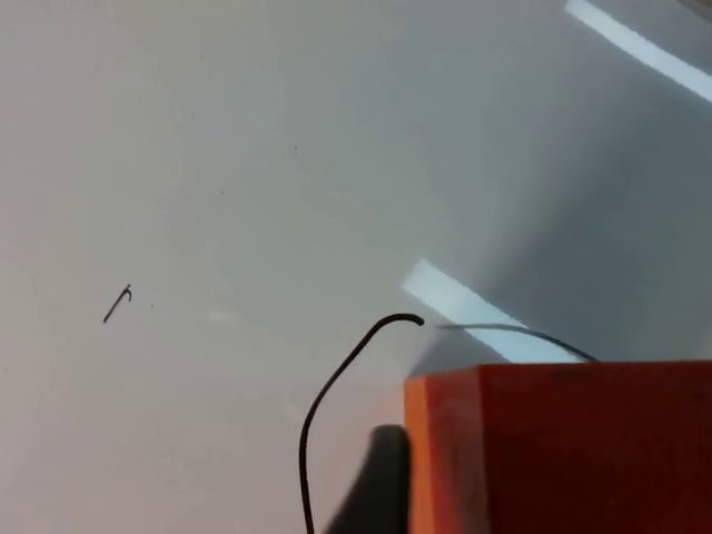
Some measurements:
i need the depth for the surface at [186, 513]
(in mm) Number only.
196

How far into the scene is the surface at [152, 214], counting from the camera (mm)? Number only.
210

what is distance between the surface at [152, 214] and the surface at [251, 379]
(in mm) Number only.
59

